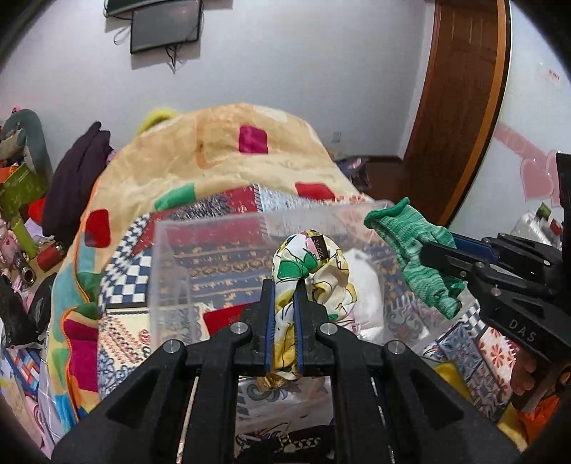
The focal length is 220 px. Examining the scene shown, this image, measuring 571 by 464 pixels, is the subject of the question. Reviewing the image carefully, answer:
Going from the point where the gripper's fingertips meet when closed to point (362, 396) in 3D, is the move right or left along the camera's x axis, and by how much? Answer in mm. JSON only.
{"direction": "right", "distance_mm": 21}

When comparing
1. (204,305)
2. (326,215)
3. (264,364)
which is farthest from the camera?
(326,215)

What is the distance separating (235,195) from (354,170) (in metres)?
1.129

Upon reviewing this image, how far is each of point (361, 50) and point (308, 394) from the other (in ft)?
6.090

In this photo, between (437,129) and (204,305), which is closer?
(204,305)

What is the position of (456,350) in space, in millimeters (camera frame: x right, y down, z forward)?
(200, 141, 169)

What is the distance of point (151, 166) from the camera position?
0.473 metres

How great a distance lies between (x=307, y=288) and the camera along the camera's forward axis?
0.362 feet

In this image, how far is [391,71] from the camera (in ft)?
4.363

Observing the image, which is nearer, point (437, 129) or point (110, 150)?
point (110, 150)

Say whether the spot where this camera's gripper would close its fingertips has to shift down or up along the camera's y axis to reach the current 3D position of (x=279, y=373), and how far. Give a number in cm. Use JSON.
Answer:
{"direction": "down", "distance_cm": 3.7}

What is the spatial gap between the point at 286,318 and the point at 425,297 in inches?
3.90

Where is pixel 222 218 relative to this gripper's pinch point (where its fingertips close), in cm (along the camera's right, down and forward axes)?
(-5.3, -4.4, 5.1)

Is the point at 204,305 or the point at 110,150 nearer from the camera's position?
the point at 204,305

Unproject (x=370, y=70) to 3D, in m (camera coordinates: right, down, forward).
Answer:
(0.663, -1.248, 1.287)

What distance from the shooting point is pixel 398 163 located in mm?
2064

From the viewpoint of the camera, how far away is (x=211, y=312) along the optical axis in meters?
0.177

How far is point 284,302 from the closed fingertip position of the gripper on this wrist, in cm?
2.8

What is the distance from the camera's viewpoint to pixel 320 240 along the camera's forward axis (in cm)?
12.2

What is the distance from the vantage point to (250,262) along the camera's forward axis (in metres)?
0.233

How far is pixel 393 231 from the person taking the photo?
159 millimetres

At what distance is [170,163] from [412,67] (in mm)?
2124

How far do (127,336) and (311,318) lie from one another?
18.4 centimetres

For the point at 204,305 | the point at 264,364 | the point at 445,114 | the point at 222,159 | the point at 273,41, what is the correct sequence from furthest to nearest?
the point at 445,114
the point at 273,41
the point at 222,159
the point at 204,305
the point at 264,364

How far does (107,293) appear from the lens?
17.9 cm

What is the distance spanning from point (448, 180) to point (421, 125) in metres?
0.601

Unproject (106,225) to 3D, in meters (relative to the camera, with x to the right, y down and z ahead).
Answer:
(-0.402, -0.012, 0.372)
